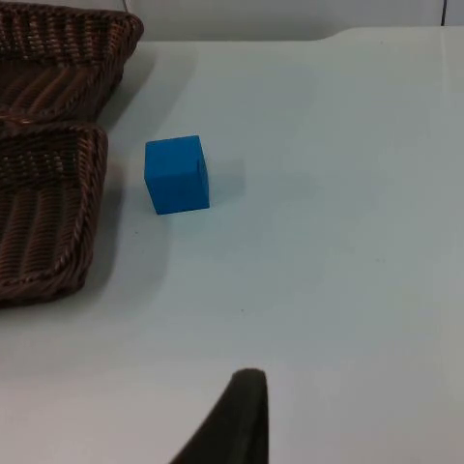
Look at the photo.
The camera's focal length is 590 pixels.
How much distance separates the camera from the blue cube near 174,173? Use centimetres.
52.0 cm
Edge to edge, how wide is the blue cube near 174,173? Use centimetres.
5.5 cm
